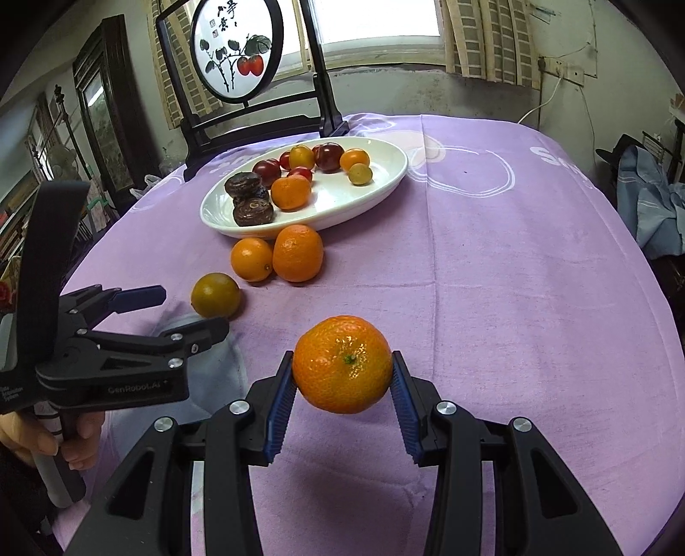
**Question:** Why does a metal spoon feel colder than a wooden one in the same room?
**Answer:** Metal conducts heat away from your hand faster than wood does.

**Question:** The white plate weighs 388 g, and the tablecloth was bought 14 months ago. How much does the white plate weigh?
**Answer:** 388 g

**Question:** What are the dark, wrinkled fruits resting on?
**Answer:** The dark, wrinkled fruits are resting on a white plate.

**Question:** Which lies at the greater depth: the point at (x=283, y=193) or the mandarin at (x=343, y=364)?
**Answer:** The point at (x=283, y=193).

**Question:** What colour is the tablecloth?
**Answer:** Light purple

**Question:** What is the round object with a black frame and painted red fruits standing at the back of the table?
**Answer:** It is a decorative round screen or panel on a black stand.

